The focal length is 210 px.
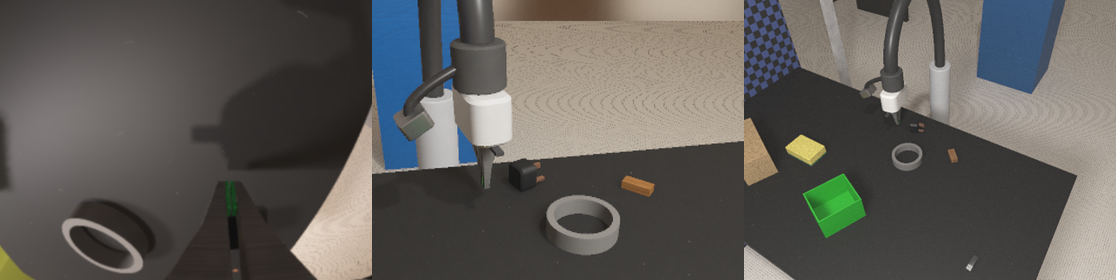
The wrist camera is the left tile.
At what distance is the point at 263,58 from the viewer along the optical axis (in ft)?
0.351

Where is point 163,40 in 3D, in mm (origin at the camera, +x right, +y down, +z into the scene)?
(-14, -58, 111)

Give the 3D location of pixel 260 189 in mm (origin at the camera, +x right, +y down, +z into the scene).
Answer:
(56, 38, 147)

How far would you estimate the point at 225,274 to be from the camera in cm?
6.1

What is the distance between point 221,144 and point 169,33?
78mm

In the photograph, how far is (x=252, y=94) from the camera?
117mm

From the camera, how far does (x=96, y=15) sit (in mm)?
108

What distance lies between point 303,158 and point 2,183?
36.3 cm

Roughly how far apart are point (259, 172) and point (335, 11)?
0.123 meters

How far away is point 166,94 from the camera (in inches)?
4.95

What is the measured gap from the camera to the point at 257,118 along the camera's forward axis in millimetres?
123

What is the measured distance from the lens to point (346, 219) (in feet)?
3.059

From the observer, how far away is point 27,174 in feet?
0.609

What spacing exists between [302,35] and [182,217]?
0.165 meters

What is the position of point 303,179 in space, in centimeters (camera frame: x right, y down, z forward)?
(9.0, 3.0, 13.7)

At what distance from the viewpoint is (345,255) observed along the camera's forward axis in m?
1.102

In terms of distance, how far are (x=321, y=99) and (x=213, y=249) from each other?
11.0 cm
